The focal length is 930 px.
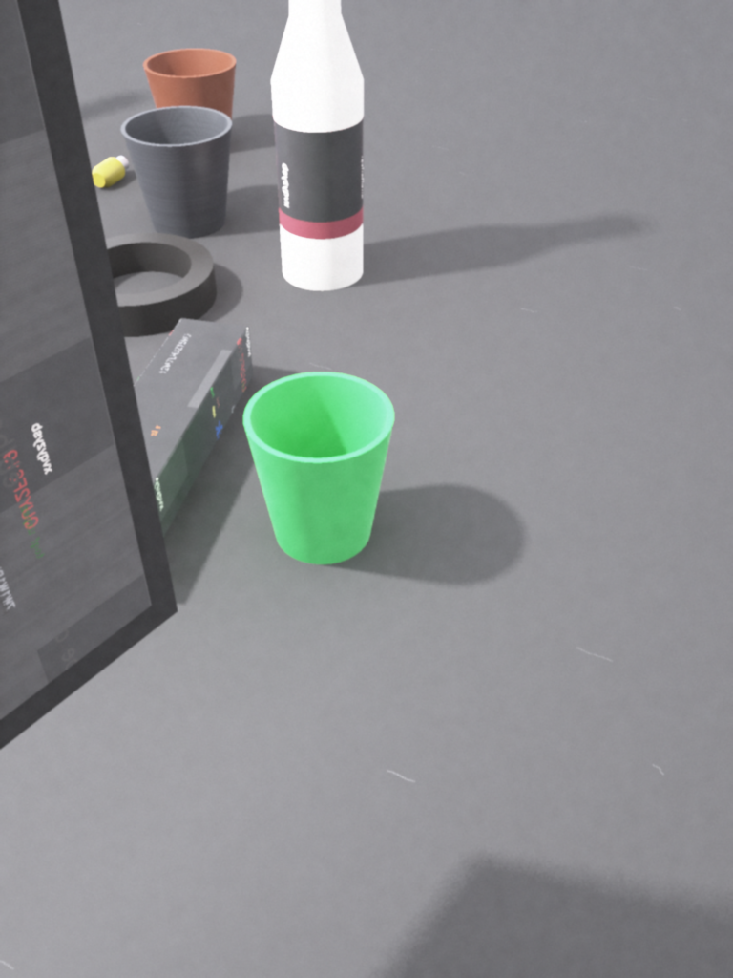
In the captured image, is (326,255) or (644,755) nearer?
(644,755)

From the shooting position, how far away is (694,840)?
359 millimetres

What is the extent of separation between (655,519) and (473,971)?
258 millimetres

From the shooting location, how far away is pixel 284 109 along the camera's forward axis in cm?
60.0

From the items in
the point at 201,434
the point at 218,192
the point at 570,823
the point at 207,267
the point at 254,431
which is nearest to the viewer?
the point at 570,823

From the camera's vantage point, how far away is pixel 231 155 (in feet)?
2.84

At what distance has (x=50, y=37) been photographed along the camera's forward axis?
0.18m

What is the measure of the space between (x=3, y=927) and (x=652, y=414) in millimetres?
433

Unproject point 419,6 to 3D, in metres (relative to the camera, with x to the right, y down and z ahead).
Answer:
(0.071, -0.651, 1.254)

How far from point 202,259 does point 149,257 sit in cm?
5.3

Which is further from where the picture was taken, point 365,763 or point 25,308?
point 365,763

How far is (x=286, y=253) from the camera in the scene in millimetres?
673

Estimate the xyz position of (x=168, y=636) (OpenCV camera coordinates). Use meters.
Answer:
(-0.093, 0.069, 0.434)

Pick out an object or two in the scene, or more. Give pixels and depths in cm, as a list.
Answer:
- plug (110, 171): 79.8 cm

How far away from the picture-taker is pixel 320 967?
0.32 meters

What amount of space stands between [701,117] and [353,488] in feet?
2.37

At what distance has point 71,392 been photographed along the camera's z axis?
217mm

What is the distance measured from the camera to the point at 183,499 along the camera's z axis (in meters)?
0.50
